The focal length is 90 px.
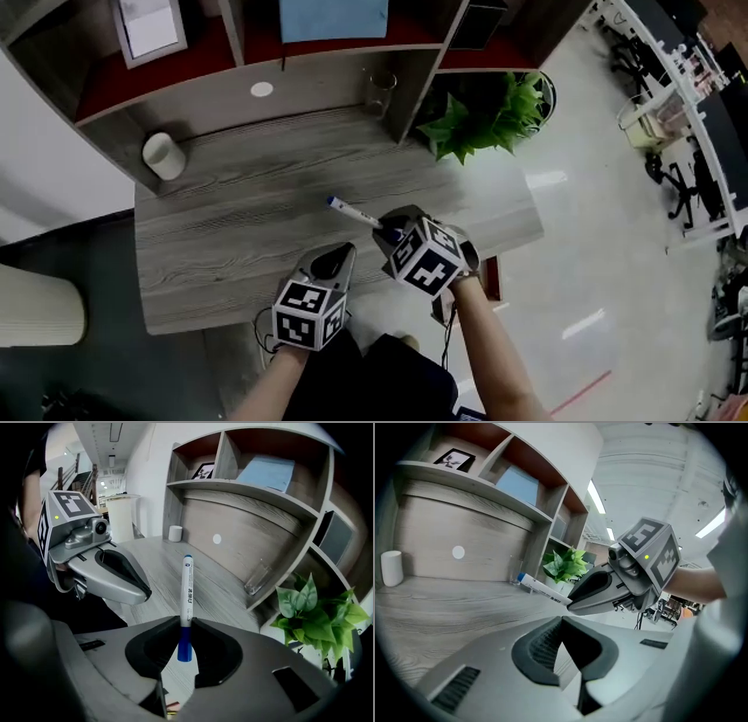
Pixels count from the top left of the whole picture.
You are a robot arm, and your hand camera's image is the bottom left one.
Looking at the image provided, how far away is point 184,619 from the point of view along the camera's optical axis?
0.107 meters

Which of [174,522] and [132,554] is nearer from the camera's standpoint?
[132,554]

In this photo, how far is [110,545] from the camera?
108 mm

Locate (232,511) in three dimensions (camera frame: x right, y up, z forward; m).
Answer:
(0.194, 0.255, 0.304)

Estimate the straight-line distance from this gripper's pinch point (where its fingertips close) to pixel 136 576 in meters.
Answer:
0.077

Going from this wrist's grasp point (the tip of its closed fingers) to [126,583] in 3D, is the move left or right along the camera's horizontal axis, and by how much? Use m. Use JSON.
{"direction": "left", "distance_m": 0.063}

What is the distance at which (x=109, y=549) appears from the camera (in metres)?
0.102

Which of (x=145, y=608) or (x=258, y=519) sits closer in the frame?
(x=145, y=608)

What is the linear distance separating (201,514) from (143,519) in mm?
1272

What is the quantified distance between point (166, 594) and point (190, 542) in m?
0.413

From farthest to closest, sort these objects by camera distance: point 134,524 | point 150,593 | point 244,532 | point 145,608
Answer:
point 134,524 > point 244,532 > point 145,608 > point 150,593

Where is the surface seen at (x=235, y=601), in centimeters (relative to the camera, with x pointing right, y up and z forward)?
(17.5, -10.5, 28.3)

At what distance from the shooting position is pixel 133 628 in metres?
0.062

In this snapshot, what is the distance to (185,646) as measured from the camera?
9.2 centimetres

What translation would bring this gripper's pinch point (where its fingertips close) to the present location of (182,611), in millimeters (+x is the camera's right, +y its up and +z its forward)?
(2, 0, 5)

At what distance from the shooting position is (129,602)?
0.297 ft

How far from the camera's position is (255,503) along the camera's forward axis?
0.214 metres

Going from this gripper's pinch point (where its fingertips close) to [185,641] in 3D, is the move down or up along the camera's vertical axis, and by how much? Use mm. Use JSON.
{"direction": "down", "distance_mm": 36}

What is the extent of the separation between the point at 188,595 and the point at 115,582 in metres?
0.091

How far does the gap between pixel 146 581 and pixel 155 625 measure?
6.1 cm

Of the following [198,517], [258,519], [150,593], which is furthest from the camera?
[198,517]

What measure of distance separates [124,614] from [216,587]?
309 mm

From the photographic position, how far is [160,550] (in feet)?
1.494

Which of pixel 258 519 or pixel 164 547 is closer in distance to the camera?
pixel 258 519

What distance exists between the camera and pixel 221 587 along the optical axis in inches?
12.87

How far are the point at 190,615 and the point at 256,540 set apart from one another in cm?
36.2

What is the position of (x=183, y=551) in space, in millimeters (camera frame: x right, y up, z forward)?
(-16, 112, 477)
